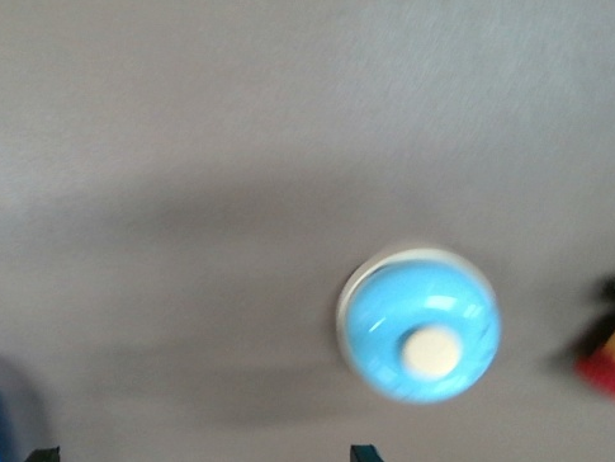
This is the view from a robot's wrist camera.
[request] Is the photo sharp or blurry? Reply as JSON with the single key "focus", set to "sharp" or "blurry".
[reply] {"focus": "blurry"}
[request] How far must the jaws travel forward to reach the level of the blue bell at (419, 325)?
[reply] Moving straight along its axis, the tool tip reaches the level of the blue bell at (419, 325) after 22mm.
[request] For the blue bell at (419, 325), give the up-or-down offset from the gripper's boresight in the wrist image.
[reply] The TCP, moving up or down in the tool frame to center on the blue bell at (419, 325), needs to go 39mm up.
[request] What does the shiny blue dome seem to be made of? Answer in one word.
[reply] Metal
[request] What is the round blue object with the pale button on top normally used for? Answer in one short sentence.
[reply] It is pressed to ring and get someone's attention.
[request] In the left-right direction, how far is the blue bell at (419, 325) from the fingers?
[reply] To be in line with the blue bell at (419, 325), the fingertips should slide 78mm right.
